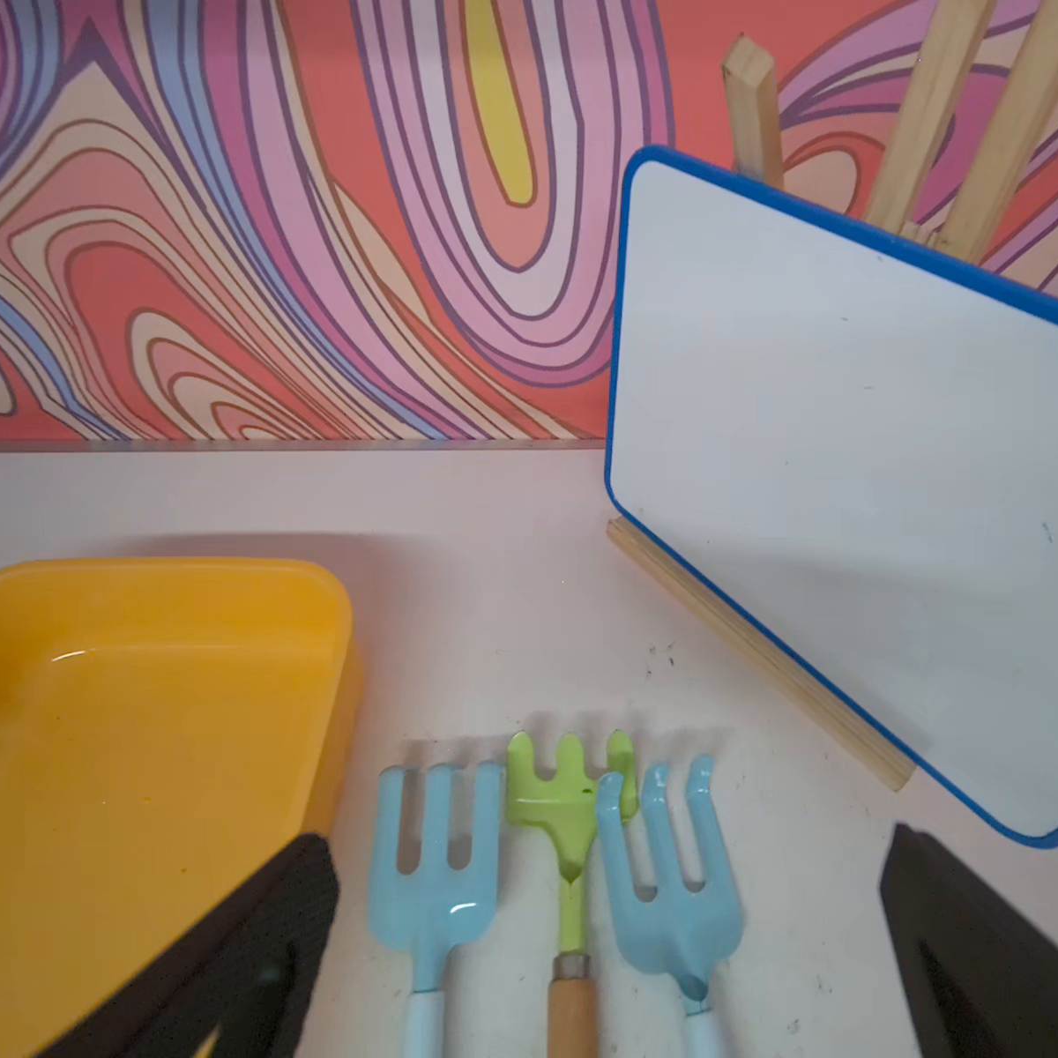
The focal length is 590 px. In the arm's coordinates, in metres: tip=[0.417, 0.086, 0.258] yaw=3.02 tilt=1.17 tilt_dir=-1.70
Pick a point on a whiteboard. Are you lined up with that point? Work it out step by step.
Whiteboard: pixel (990, 503)
Where the gripper would land if lowered straight down: (615, 1001)
Error right in the picture ≈ 0.137 m
Error up in the picture ≈ 0.126 m
Picture right, in the arm's axes = (cos(yaw), sin(yaw)) = (cos(3.02), sin(3.02)) = (-0.993, 0.121)
Picture up, in the arm's axes = (-sin(yaw), cos(yaw)) = (-0.121, -0.993)
Move = error right * picture right + error up * picture up = 0.137 * (-0.993, 0.121) + 0.126 * (-0.121, -0.993) = (-0.151, -0.109) m
Goal = tip + move = (0.417, 0.086) + (-0.151, -0.109) = (0.266, -0.023) m
Length of the move = sqrt((-0.151)^2 + (-0.109)^2) = 0.186 m
Lined up (within 0.02 m)? 0.186 >= 0.02, so no
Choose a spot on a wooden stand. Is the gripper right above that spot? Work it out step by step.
Wooden stand: pixel (761, 659)
Where the gripper would land if lowered straight down: (615, 1001)
Error right in the picture ≈ 0.082 m
Error up in the picture ≈ 0.144 m
Picture right, in the arm's axes = (cos(yaw), sin(yaw)) = (cos(3.02), sin(3.02)) = (-0.993, 0.121)
Picture up, in the arm's axes = (-sin(yaw), cos(yaw)) = (-0.121, -0.993)
Move = error right * picture right + error up * picture up = 0.082 * (-0.993, 0.121) + 0.144 * (-0.121, -0.993) = (-0.099, -0.133) m
Goal = tip + move = (0.417, 0.086) + (-0.099, -0.133) = (0.318, -0.047) m
Length of the move = sqrt((-0.099)^2 + (-0.133)^2) = 0.166 m
Lined up (within 0.02 m)? 0.166 >= 0.02, so no
